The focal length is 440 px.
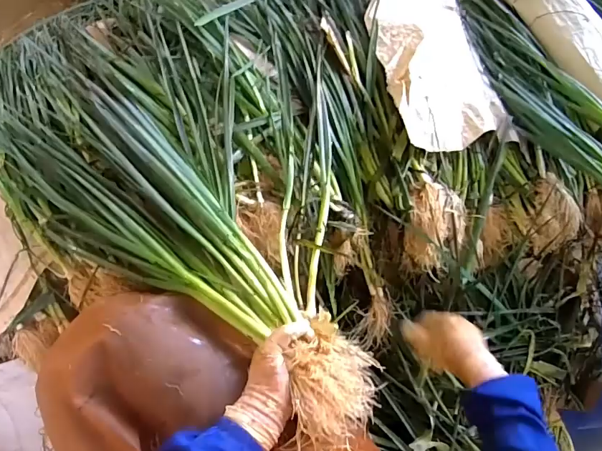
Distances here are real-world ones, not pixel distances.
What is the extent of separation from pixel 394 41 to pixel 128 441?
0.820 m

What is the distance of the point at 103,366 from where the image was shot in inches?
18.88

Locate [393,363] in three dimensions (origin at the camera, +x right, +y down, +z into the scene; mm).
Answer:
(175, 246, 766)

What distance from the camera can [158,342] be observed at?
0.484m

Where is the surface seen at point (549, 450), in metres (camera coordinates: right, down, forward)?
(0.297, 0.234, 0.394)

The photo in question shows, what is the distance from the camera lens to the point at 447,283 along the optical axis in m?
0.772

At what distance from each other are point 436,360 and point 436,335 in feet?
0.108

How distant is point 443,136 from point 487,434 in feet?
1.694

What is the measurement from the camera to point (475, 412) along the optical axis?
1.527ft

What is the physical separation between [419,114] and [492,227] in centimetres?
27.0

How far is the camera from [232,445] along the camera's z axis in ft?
1.352

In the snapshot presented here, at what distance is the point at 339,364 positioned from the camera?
48.7 cm

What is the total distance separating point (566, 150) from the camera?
2.846ft

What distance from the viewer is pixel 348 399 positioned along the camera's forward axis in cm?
47.4

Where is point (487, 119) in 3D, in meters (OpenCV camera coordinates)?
(0.375, -0.219, 0.806)

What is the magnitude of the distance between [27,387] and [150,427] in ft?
1.410

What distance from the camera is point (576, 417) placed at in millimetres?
742
